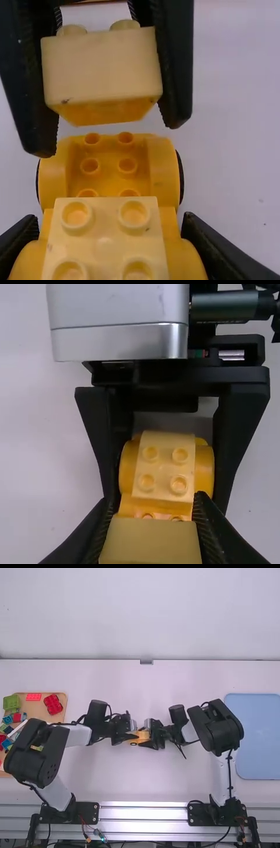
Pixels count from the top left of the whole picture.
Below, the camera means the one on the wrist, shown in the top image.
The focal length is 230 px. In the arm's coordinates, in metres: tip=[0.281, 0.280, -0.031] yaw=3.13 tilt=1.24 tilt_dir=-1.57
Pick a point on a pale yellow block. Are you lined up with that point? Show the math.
Pale yellow block: pixel (103, 241)
Going straight down, the gripper lands at: (109, 226)
Gap right in the image: about 0.000 m
Gap up in the image: about -0.018 m
Image right, in the arm's axes = (cos(yaw), sin(yaw)) = (cos(3.13), sin(3.13)) = (-1.000, 0.012)
Image up, in the arm's axes = (-sin(yaw), cos(yaw)) = (-0.012, -1.000)
Move = gap right * image right + gap up * image up = 0.000 * (-1.000, 0.012) + (-0.018) * (-0.012, -1.000) = (0.000, 0.018) m
Goal = tip + move = (0.281, 0.280) + (0.000, 0.018) = (0.281, 0.298) m
Distance to move = sqrt(0.000^2 + 0.018^2) = 0.018 m
Lined up (within 0.02 m)? 0.018 < 0.02, so yes
